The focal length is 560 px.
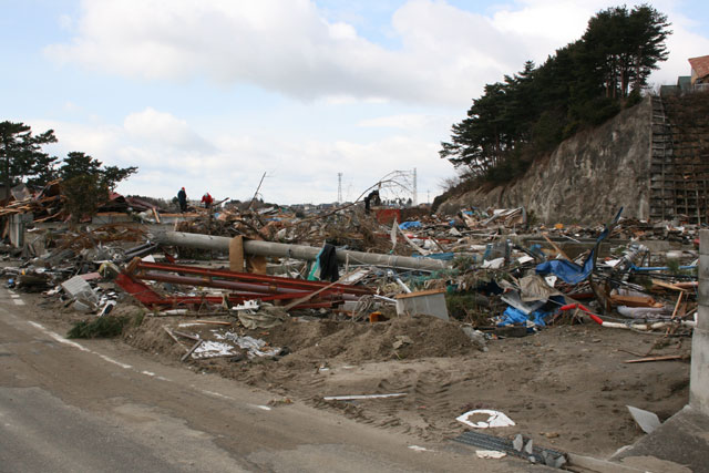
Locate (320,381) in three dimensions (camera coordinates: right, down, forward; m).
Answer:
(-0.41, 1.75, 6.68)

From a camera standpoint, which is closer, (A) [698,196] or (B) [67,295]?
(B) [67,295]

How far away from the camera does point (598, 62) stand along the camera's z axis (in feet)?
117

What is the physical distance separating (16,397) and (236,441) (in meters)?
2.80

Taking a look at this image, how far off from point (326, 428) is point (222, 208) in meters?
17.8

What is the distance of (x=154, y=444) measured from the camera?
4621mm

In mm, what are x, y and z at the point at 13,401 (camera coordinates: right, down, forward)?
(-3500, 1696, 5703)

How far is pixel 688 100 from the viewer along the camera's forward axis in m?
33.0

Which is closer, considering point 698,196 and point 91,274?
point 91,274

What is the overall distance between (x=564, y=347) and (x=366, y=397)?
10.9ft

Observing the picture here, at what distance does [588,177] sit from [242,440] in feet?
117

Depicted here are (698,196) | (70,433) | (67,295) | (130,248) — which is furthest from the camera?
(698,196)

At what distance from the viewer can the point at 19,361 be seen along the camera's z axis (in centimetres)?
736

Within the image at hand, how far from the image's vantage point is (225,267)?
55.6 ft

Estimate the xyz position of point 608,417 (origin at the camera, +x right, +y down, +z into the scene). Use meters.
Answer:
(2.41, 1.71, 5.27)

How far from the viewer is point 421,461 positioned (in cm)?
438

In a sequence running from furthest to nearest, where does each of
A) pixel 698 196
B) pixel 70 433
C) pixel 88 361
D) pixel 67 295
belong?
pixel 698 196 > pixel 67 295 > pixel 88 361 > pixel 70 433

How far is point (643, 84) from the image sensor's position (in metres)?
36.0

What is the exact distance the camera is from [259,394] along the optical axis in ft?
20.5

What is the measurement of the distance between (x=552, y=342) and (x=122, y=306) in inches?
303

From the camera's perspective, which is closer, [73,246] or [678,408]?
[678,408]

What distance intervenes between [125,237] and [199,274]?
28.3ft

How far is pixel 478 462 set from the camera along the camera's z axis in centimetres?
438
